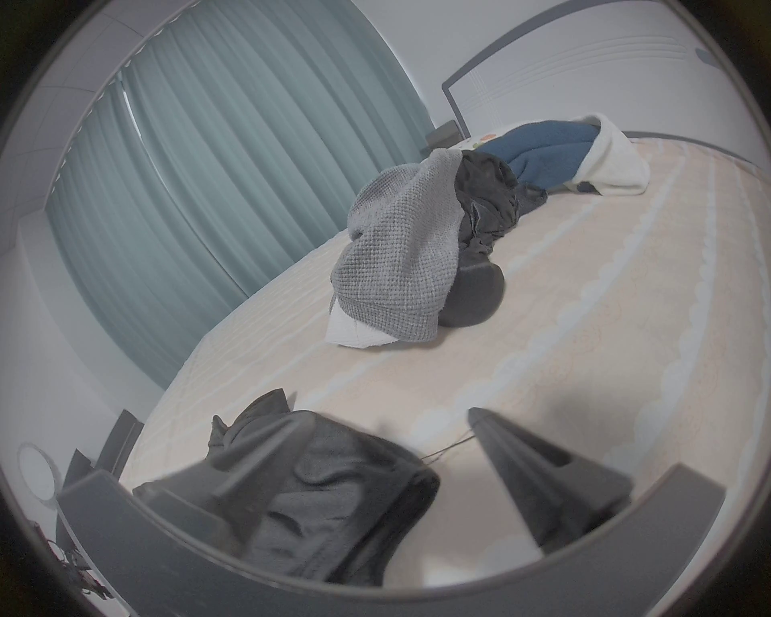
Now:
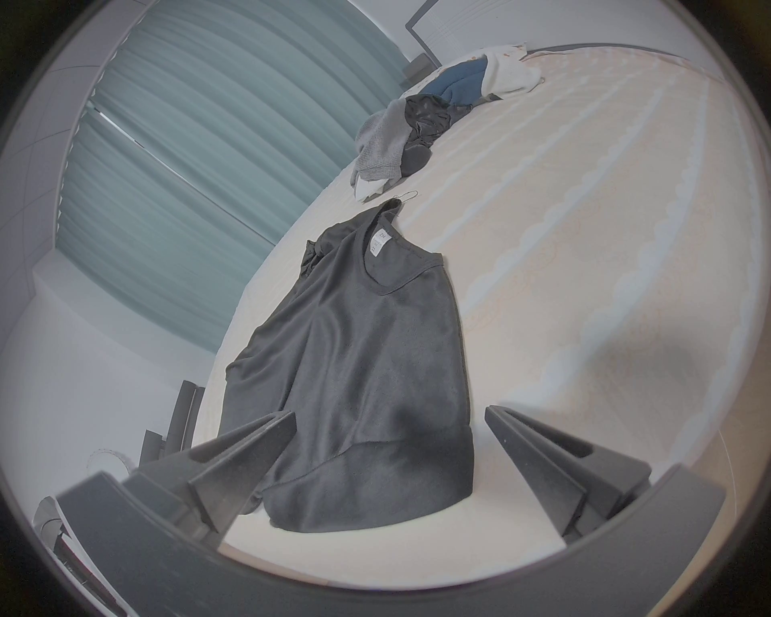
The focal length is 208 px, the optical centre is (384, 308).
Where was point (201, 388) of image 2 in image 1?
[140, 423]
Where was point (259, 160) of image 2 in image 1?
[253, 198]
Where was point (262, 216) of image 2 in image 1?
[241, 261]
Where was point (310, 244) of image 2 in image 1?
[216, 425]
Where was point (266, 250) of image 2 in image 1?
[235, 299]
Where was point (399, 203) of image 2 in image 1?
[433, 488]
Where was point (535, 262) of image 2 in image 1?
out of view
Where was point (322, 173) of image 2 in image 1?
[316, 230]
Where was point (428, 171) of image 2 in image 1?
[517, 358]
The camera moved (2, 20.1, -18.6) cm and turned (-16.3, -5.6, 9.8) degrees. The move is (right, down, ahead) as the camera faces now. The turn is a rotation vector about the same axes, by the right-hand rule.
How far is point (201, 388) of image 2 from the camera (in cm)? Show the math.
In image 1: (140, 423)
Lens distortion: too large to triangulate
Depth by eye ~ 168.1 cm
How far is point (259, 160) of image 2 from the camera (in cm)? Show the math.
In image 1: (253, 198)
Lens distortion: too large to triangulate
Depth by eye ~ 110.2 cm
